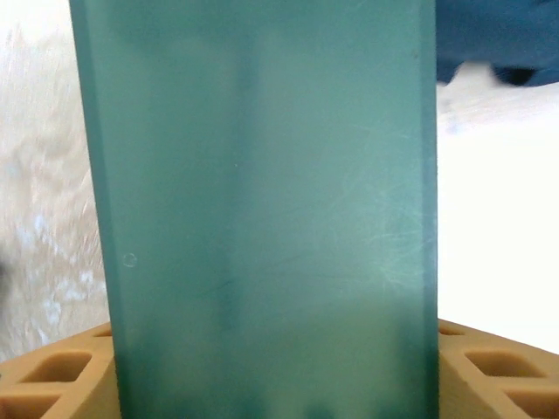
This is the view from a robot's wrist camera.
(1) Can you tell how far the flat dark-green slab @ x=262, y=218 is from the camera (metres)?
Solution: 0.065 metres.
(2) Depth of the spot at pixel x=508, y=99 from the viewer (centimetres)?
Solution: 16.5 centimetres.
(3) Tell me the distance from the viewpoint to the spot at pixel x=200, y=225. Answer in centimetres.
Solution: 6.5 centimetres.
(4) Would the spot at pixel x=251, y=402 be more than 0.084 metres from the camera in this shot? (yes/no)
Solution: No.
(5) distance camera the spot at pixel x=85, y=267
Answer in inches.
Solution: 6.0 inches.
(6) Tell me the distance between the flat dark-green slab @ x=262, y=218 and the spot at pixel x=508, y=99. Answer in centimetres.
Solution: 16.4 centimetres.
